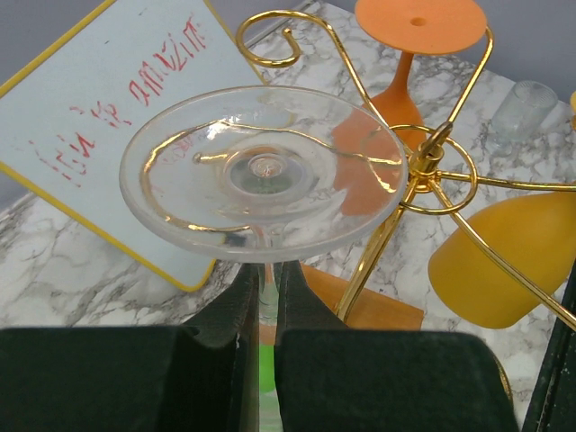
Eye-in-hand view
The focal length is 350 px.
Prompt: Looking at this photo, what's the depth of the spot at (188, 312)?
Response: Approximately 44.7 centimetres.

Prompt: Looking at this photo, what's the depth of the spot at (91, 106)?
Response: Approximately 35.8 centimetres.

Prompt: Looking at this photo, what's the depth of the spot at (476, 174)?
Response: Approximately 17.3 centimetres.

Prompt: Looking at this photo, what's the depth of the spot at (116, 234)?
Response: Approximately 36.7 centimetres.

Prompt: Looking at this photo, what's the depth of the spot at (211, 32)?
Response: Approximately 48.9 centimetres.

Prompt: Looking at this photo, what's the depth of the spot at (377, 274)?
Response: Approximately 48.9 centimetres.

